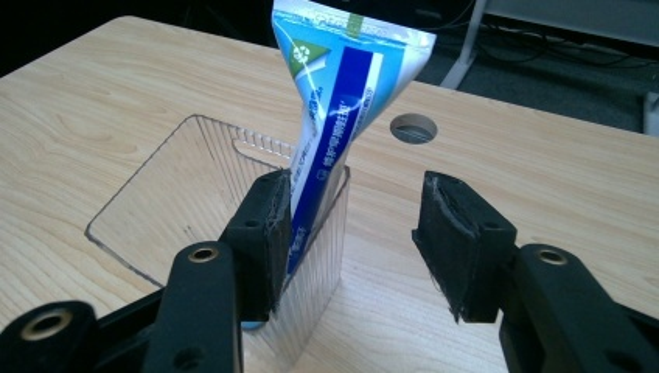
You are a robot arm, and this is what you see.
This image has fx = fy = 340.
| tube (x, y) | (342, 100) |
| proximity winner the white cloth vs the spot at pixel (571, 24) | no white cloth visible |
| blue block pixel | not in this picture |
